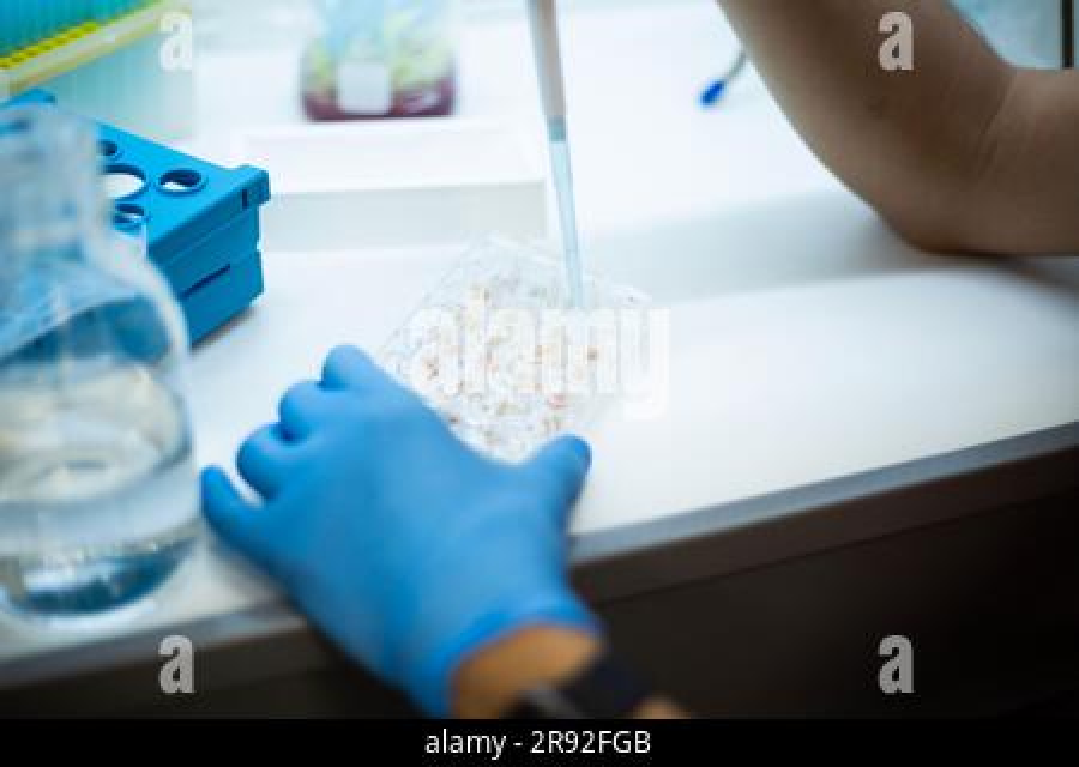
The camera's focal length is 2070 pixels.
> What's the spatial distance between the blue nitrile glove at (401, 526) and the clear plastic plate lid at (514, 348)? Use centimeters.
Looks like 15.3 cm.
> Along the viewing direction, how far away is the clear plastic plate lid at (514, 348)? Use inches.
Maybe 34.2 in.
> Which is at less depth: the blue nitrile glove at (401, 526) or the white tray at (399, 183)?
The blue nitrile glove is in front.
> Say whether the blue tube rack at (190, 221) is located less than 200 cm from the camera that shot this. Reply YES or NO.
YES
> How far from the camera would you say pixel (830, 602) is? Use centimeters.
Its depth is about 85.2 cm.
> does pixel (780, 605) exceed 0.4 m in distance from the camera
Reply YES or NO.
YES
